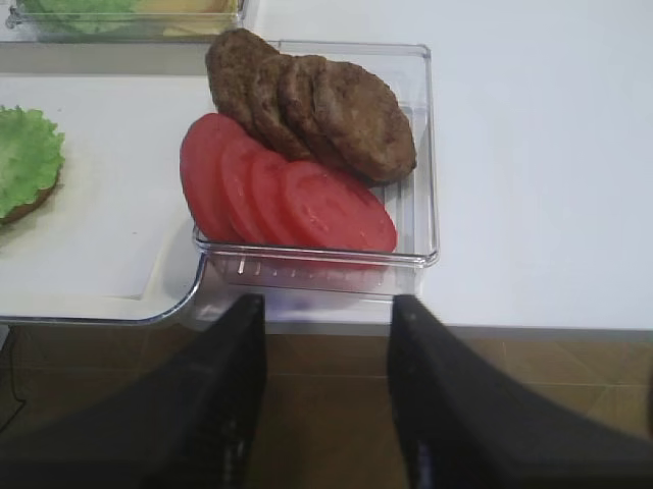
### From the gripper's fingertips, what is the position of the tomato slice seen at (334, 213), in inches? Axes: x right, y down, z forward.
(0.1, -1.4, 6.9)

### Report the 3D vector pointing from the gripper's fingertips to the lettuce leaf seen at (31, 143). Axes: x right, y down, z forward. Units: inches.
(-8.2, -3.4, 9.0)

